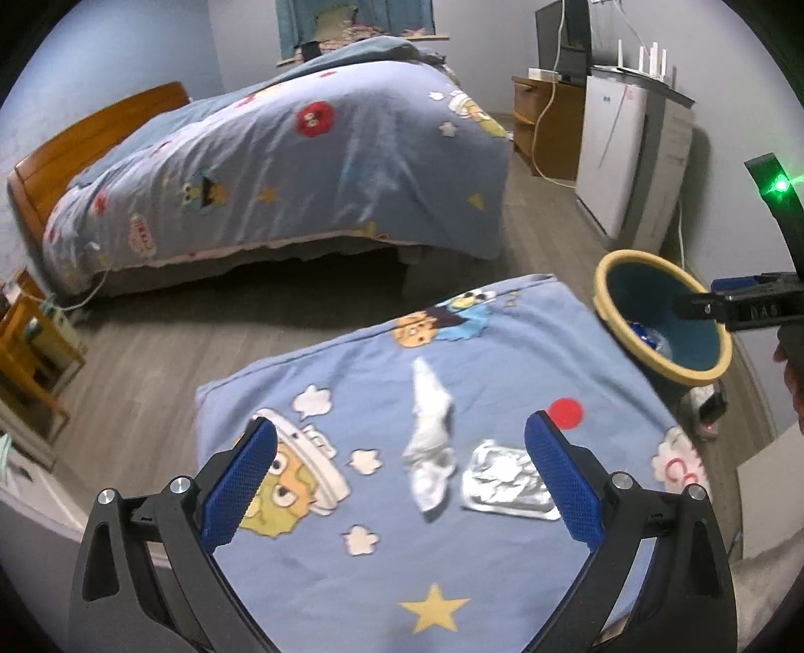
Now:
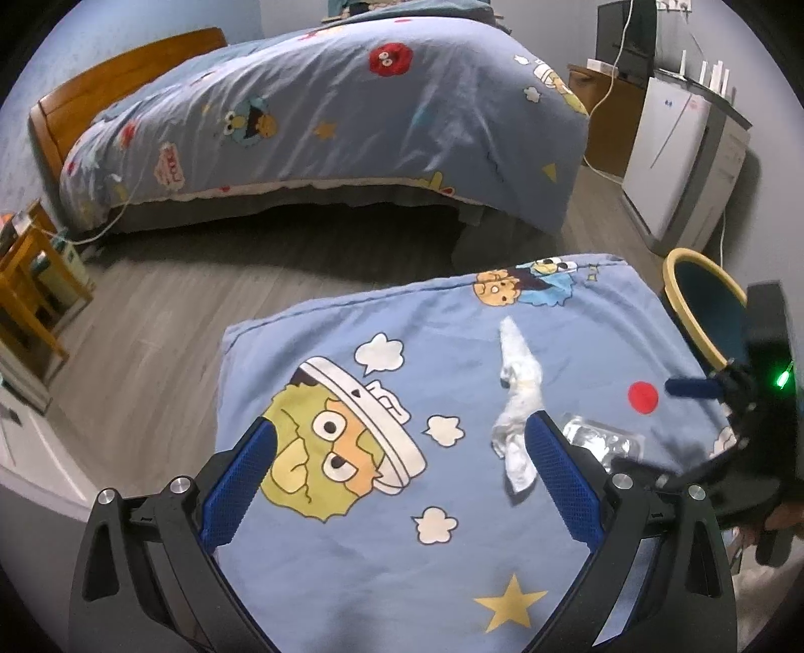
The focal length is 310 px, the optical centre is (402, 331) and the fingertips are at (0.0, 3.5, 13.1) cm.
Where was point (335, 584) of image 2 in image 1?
[286, 590]
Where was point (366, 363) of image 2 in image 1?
[302, 411]
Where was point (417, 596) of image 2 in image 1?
[351, 600]
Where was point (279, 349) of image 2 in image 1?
[235, 404]
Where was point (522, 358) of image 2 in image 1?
[433, 393]
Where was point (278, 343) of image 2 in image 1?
[234, 399]
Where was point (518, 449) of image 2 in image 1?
[426, 474]
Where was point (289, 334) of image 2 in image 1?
[241, 392]
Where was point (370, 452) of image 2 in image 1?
[306, 482]
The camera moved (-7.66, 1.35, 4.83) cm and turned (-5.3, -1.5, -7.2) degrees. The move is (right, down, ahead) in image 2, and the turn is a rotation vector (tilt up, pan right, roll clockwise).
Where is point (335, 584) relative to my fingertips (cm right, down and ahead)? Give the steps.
Match in image 1: (286, 590)
Lens distortion: too large to triangulate
Depth by eye ≈ 16.6 cm
Right of the camera ≈ -4.9 cm
Down from the camera ≈ 18.5 cm
Offset = (right, down, depth) - fingertips = (-4.9, 18.5, 16.6) - (0.0, 3.5, 13.1) = (-4.9, 15.0, 3.5) cm
Is that point where the fingertips would close? no
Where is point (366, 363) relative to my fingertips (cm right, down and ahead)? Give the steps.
Match in image 1: (302, 411)
Lens distortion: too large to triangulate
Depth by eye ≈ 27.9 cm
Right of the camera = (x - centre x) * depth / focal length = (366 - 402) * 27.9 / 310 = -3.2 cm
Down from the camera = (y - centre y) * depth / focal length = (363 - 331) * 27.9 / 310 = 2.9 cm
Offset = (right, down, depth) - fingertips = (-3.2, 2.9, 27.9) - (0.0, 3.5, 13.1) = (-3.2, -0.6, 14.8) cm
Is that point where the fingertips would close? no
